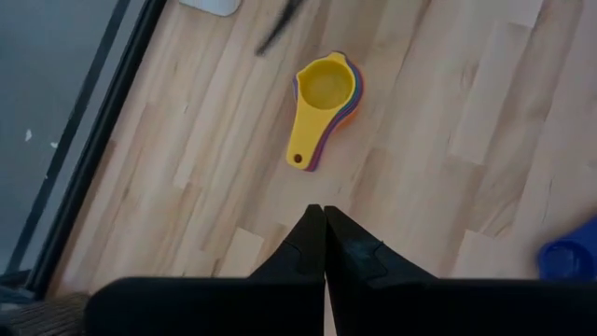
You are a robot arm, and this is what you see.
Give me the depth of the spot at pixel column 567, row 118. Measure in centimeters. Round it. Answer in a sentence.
From the viewpoint of this photo, the spot at pixel column 567, row 118 is 36 centimeters away.
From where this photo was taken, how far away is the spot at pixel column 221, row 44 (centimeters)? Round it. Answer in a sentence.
In this image, the depth of the spot at pixel column 221, row 44 is roughly 46 centimeters.
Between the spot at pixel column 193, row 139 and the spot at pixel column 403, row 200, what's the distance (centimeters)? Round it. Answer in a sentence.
The 3D distance between the spot at pixel column 193, row 139 and the spot at pixel column 403, row 200 comes to 31 centimeters.
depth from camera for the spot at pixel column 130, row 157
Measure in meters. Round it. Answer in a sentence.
From where the picture was taken, the spot at pixel column 130, row 157 is about 0.46 meters away.
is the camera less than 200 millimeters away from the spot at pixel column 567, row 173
no
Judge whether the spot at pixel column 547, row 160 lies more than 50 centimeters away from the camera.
no
